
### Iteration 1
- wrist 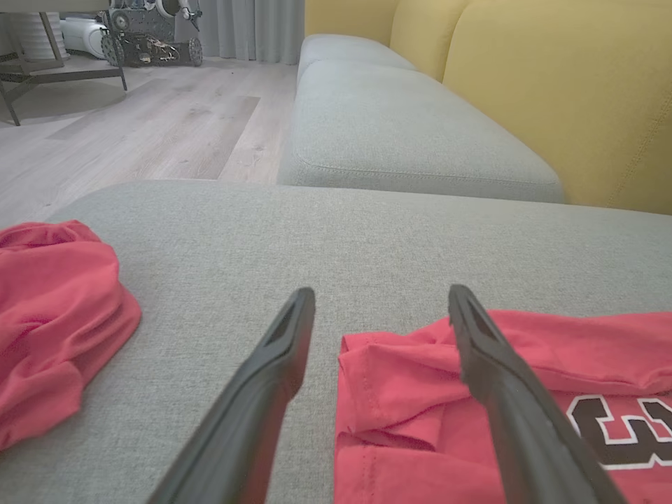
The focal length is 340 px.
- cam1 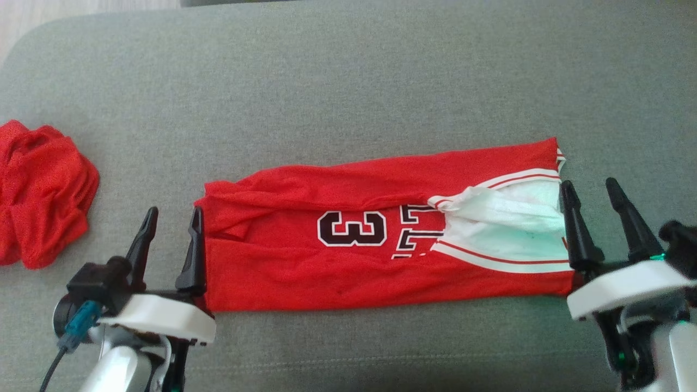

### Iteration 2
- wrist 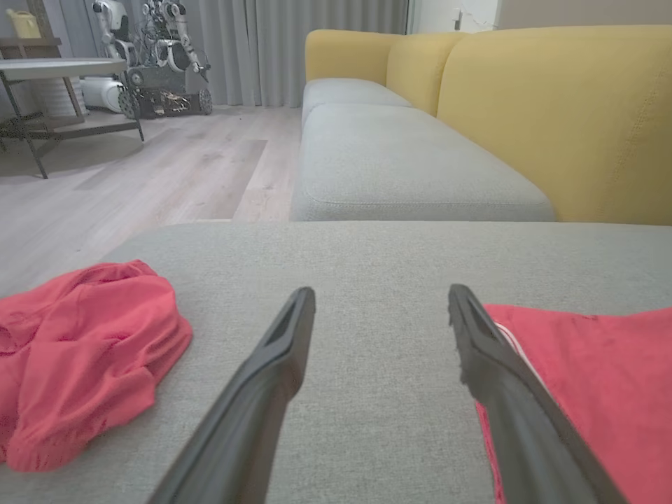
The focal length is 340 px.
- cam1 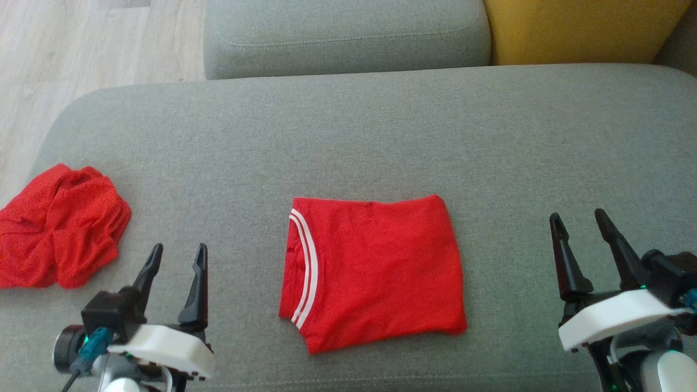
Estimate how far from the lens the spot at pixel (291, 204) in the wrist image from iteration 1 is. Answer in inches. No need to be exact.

16 inches.

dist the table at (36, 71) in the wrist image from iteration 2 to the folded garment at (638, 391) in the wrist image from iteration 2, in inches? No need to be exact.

I'd say 88 inches.

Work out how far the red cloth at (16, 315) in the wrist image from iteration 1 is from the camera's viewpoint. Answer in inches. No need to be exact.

About 8 inches from the camera.

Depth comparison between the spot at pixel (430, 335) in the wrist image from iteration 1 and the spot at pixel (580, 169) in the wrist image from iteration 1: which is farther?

The spot at pixel (580, 169) in the wrist image from iteration 1, it's more distant.

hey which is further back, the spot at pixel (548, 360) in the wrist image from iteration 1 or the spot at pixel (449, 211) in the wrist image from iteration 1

The spot at pixel (449, 211) in the wrist image from iteration 1, it's more distant.

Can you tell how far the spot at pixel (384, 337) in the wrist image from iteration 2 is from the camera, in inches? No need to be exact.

Roughly 11 inches from the viewpoint.

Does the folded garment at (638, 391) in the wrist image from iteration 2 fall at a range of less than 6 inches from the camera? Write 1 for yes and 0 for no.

0

